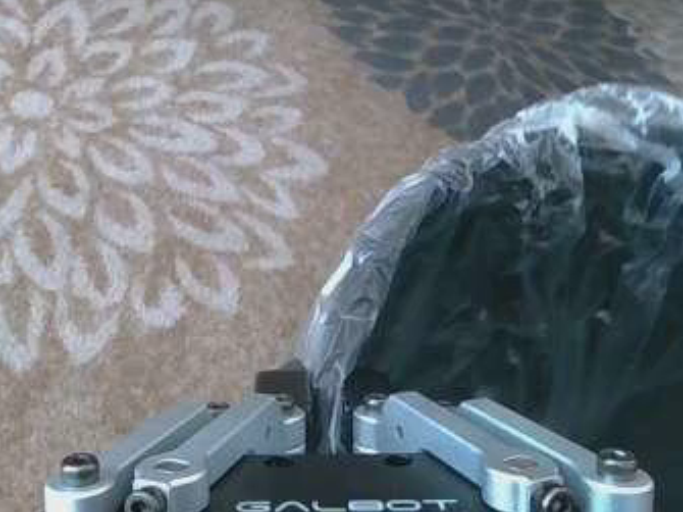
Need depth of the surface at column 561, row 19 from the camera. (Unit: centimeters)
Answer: about 89 centimeters
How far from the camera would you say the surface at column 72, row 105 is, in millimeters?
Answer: about 602 millimeters
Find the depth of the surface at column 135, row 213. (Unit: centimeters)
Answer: about 56 centimeters
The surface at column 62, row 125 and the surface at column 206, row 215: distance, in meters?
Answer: about 0.13 meters
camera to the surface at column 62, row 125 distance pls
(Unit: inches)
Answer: about 23 inches
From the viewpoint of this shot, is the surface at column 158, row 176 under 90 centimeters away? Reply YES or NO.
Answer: YES
